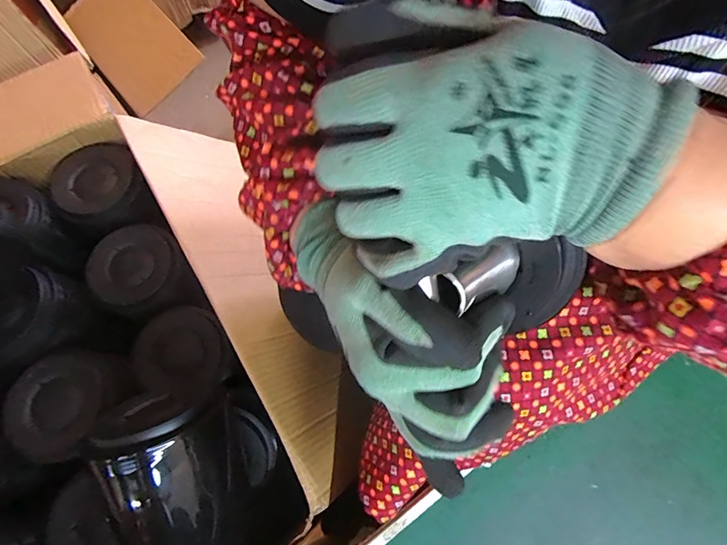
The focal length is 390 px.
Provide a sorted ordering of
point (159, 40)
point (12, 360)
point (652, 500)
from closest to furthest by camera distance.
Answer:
point (652, 500) → point (12, 360) → point (159, 40)

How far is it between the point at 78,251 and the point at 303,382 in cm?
34.0

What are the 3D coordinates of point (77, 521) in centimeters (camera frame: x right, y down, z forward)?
(-31.0, 27.0, 42.7)

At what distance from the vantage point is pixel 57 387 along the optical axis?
0.460 metres

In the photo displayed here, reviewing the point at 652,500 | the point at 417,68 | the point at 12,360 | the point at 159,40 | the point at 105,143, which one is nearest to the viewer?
the point at 417,68

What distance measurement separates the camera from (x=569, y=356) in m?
0.285

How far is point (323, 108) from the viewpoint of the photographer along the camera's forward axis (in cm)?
15.0

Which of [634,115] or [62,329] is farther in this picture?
[62,329]

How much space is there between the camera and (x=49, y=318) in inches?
18.96

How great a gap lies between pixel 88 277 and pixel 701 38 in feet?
2.025

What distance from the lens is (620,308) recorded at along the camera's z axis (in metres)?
0.208

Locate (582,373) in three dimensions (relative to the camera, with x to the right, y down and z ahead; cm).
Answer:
(17.0, 7.8, 30.5)

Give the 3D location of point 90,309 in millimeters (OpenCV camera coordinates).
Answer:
(-348, 47, 501)

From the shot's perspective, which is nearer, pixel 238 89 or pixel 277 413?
pixel 238 89

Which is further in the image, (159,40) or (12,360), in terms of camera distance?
(159,40)

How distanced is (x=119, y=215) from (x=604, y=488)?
644 mm

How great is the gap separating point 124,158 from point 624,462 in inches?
27.72

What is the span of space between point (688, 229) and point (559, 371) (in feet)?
0.545

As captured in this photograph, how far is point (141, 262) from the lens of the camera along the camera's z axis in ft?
1.700

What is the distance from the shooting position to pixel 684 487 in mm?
357

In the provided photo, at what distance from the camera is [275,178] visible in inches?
9.68

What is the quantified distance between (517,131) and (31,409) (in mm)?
566

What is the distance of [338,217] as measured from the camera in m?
0.172
